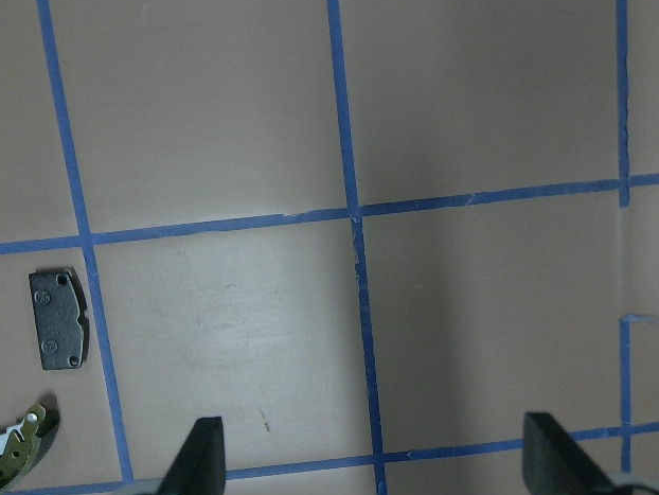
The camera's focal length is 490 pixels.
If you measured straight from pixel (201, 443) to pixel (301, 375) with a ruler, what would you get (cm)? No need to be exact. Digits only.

34

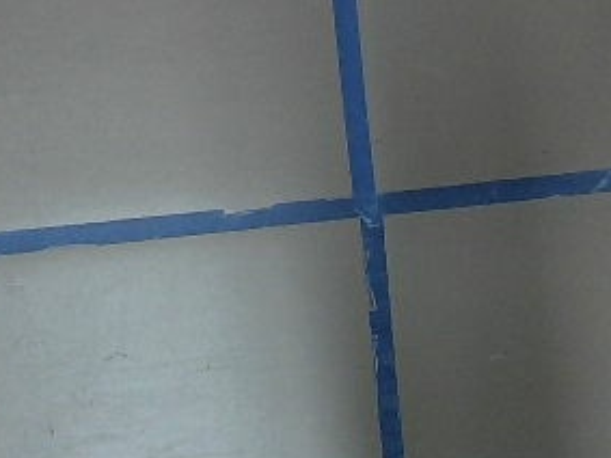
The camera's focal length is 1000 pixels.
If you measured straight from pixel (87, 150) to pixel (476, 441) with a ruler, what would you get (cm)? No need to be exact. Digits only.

22

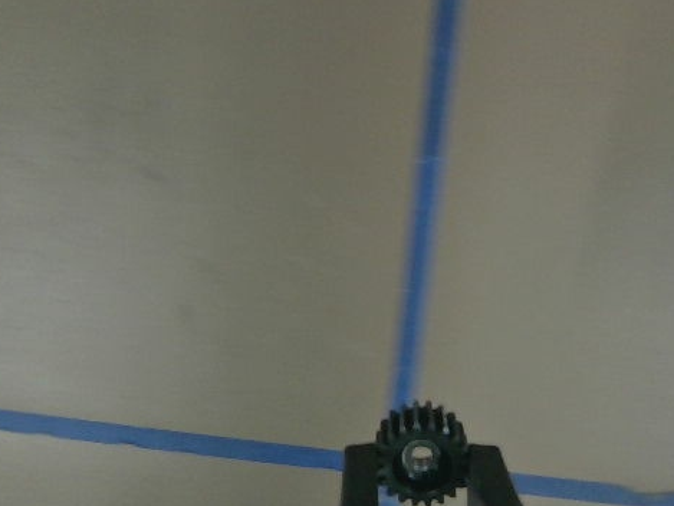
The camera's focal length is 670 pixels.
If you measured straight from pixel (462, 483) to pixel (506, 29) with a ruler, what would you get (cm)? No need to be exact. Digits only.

17

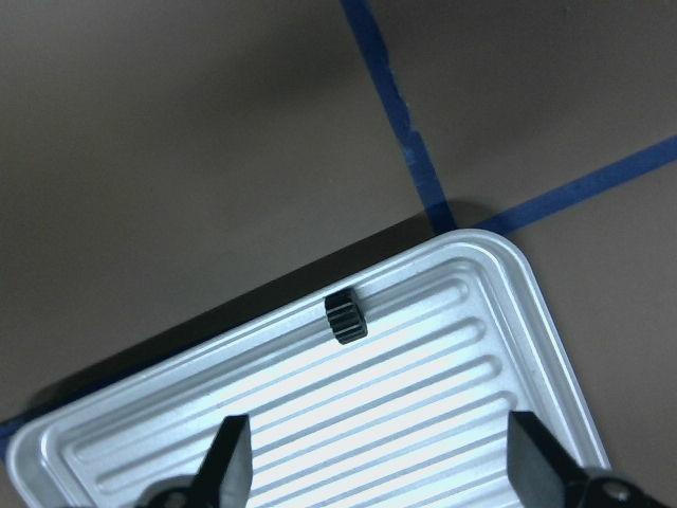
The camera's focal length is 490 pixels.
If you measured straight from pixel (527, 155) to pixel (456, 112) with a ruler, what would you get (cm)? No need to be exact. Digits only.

4

